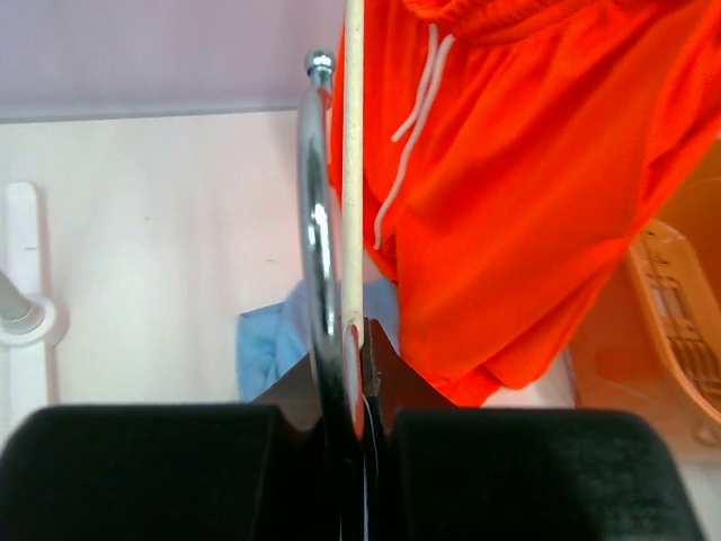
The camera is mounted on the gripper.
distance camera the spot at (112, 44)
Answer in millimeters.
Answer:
Approximately 559 mm.
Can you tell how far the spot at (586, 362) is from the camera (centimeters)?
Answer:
Approximately 48.0 cm.
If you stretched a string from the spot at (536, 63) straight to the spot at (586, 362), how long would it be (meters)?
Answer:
Approximately 0.339 m.
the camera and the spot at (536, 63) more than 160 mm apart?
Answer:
Yes.
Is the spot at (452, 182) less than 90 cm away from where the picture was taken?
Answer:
Yes.
